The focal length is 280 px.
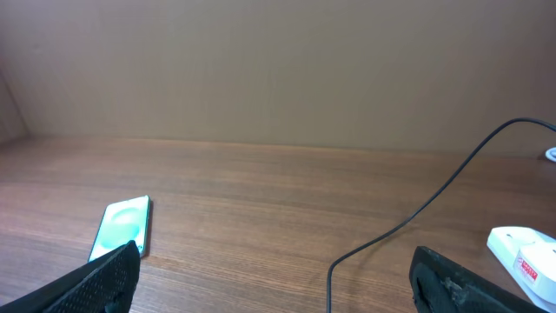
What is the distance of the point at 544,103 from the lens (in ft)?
1.588

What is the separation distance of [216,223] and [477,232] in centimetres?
34.8

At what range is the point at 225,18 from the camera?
0.568 metres

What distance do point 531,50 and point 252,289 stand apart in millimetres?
566

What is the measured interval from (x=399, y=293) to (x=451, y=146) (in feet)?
1.271

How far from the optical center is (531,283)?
0.870 feet

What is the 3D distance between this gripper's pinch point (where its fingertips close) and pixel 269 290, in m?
0.233

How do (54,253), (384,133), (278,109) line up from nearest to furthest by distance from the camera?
(54,253) < (384,133) < (278,109)

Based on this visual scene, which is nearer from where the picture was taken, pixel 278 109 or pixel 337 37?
pixel 337 37

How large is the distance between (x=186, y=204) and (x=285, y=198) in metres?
0.162

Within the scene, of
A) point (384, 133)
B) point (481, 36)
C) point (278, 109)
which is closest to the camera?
point (481, 36)

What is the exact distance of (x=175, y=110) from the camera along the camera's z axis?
0.703m

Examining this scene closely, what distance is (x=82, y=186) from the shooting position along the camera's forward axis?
0.544 metres

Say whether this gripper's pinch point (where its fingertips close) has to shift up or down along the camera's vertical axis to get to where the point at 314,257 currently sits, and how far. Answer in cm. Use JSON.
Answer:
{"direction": "down", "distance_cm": 8.8}

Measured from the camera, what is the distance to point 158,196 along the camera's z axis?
490mm

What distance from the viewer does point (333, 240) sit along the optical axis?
36.2 centimetres

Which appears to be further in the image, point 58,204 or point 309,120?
point 309,120

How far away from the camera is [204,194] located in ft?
1.592

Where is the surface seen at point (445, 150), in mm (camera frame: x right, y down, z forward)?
(344, -10, 566)

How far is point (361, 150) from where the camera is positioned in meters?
0.597

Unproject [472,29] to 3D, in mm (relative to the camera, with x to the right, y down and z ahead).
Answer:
(329, -210, 466)

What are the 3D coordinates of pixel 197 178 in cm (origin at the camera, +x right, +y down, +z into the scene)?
(-14.9, 4.4, 54.0)

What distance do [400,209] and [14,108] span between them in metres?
1.099

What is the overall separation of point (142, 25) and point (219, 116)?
258 mm

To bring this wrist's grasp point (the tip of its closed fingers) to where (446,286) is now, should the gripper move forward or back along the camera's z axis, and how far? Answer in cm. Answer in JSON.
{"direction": "back", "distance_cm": 2.0}

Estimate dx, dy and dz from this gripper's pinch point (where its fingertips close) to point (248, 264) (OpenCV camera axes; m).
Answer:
(-0.031, 0.095, 0.240)

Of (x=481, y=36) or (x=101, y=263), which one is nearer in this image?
(x=101, y=263)
